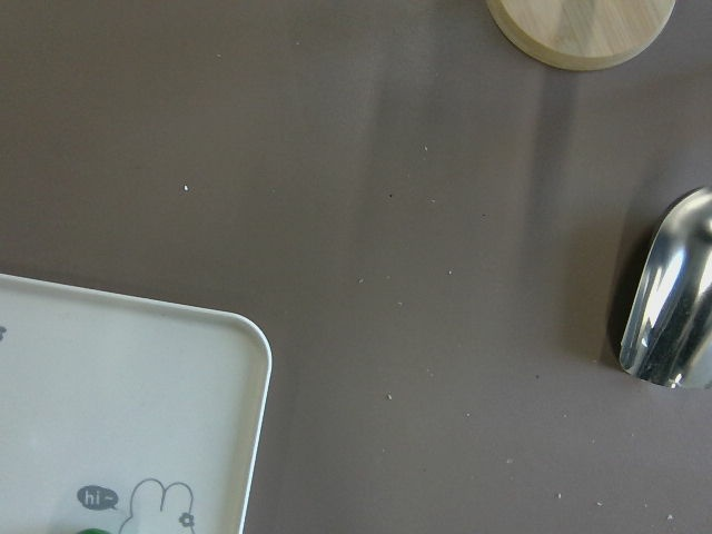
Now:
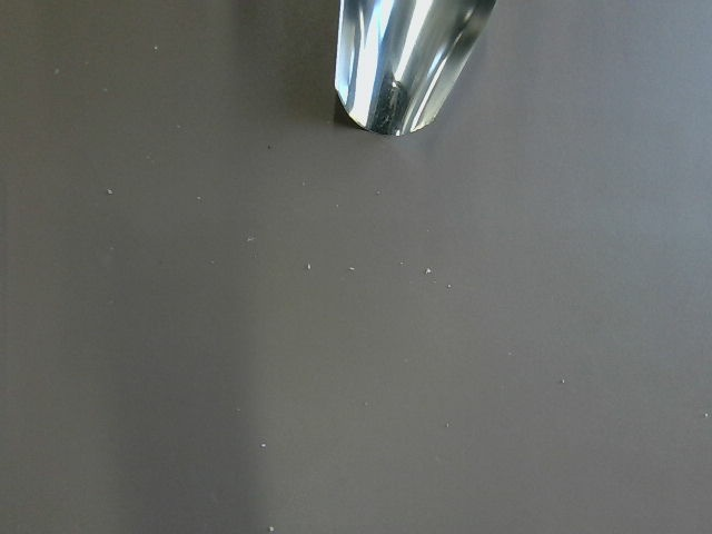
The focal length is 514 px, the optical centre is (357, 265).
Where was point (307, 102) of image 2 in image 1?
[577, 341]
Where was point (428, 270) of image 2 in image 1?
[670, 517]
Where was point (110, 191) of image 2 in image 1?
[390, 397]
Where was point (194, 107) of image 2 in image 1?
[475, 330]
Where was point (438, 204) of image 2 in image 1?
[686, 453]
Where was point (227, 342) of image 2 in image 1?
out of view
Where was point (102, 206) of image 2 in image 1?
[381, 409]
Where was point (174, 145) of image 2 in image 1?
[452, 362]
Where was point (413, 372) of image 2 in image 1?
out of view
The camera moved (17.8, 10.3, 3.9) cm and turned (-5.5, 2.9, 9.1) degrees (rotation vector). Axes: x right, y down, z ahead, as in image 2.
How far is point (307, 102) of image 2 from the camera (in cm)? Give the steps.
Same point in image 1: (577, 341)
Lens distortion: small
Corrected for the turn = (577, 341) rotated by (5.5, -2.9, -9.1) degrees = (551, 258)
Shift in x = 551 − 307 = 244 px
Pixels from centre = 551 − 357 = 194 px
Depth = (focal length × move right − pixels from centre × move ahead) ÷ shift = (514 × 17.8 − 194 × 3.9) ÷ 244 = (9149.2 − 756.6) ÷ 244 = 8392.6 ÷ 244 = 34.4 cm
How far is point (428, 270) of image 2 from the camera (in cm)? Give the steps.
Same point in image 1: (670, 517)
Lens distortion: small
Corrected for the turn = (670, 517) rotated by (5.5, -2.9, -9.1) degrees = (655, 406)
Shift in x = 655 − 428 = 227 px
Pixels from centre = 655 − 357 = 298 px
Depth = (focal length × move right − pixels from centre × move ahead) ÷ shift = (514 × 17.8 − 298 × 3.9) ÷ 227 = (9149.2 − 1162.2) ÷ 227 = 7987 ÷ 227 = 35.2 cm
